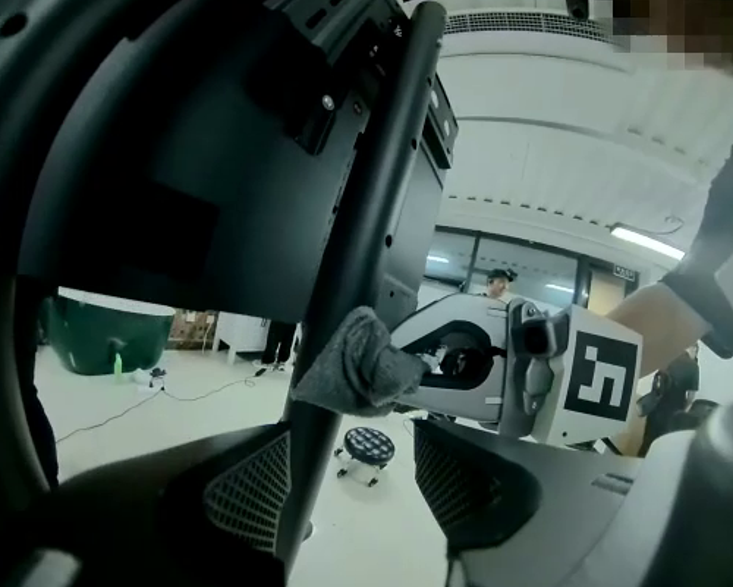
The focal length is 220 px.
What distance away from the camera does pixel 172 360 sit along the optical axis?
167.3 cm

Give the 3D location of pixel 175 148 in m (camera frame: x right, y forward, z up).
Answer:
(-0.132, 0.112, 0.107)

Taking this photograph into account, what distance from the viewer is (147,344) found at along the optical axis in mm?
1318

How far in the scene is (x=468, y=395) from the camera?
0.468 ft

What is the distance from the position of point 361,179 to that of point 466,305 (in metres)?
0.122

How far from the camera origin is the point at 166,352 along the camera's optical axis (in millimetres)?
1756

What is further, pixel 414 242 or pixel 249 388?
pixel 249 388

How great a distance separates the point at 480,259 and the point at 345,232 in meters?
3.670

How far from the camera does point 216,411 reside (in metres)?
1.259

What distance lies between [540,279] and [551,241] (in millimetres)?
585

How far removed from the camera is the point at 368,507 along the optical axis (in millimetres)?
889

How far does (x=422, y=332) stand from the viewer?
0.502 feet

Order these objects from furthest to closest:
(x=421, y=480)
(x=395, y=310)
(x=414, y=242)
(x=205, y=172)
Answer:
(x=414, y=242) > (x=395, y=310) > (x=205, y=172) > (x=421, y=480)

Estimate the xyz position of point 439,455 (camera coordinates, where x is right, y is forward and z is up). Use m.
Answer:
(0.027, 0.066, -0.057)

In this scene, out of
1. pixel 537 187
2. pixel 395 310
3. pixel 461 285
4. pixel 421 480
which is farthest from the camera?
pixel 461 285

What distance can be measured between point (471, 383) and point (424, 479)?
9.3 cm

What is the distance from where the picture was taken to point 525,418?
13.1cm

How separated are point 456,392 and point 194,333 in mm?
2877

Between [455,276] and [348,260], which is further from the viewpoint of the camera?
[455,276]

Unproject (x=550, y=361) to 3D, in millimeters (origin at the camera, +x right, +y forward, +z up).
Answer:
(128, 125, -44)

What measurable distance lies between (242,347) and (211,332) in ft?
1.585

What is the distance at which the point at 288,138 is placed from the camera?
185 millimetres
